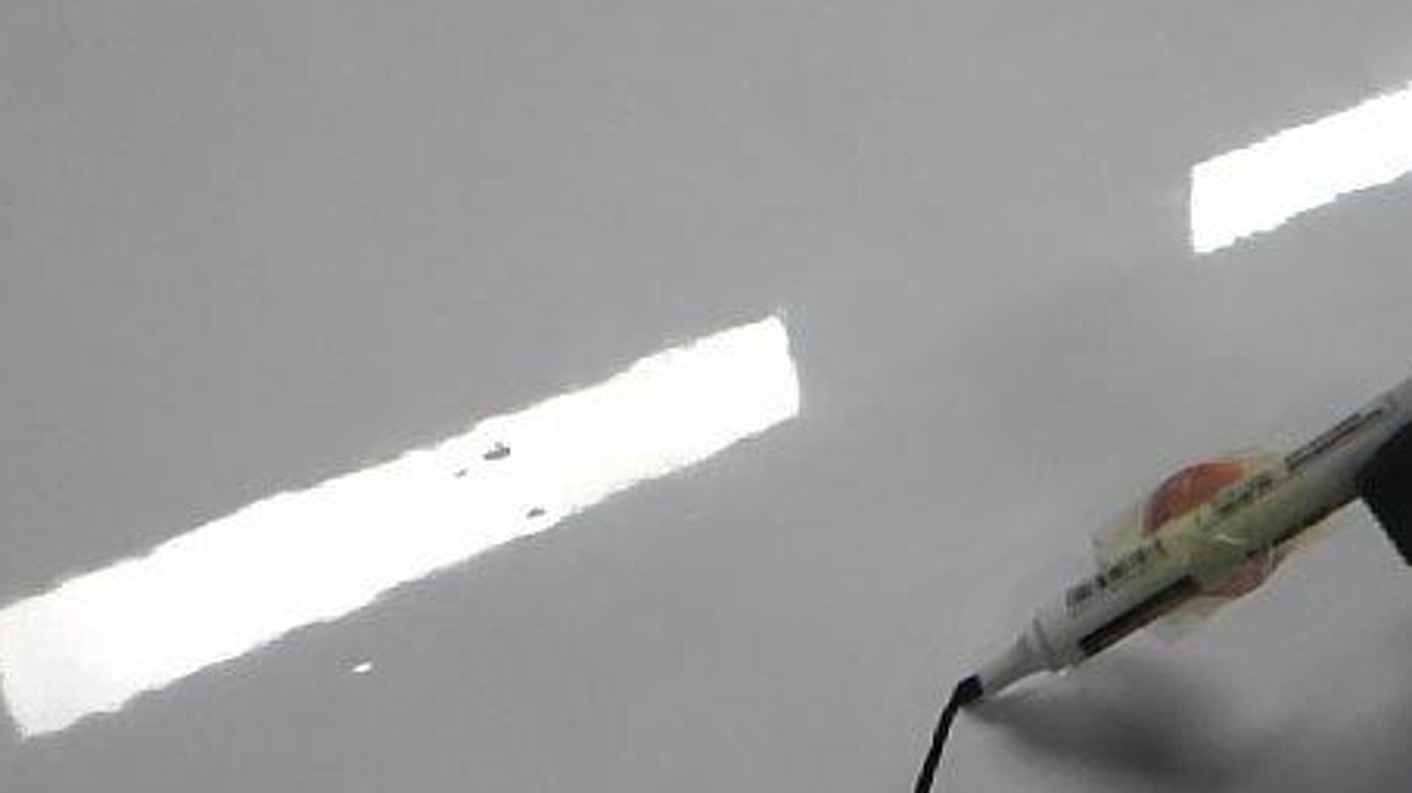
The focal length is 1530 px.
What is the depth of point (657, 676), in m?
0.31
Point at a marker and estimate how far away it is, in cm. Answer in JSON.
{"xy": [1258, 517], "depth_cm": 29.2}
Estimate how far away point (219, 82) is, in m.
0.34
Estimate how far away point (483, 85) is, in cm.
36.2
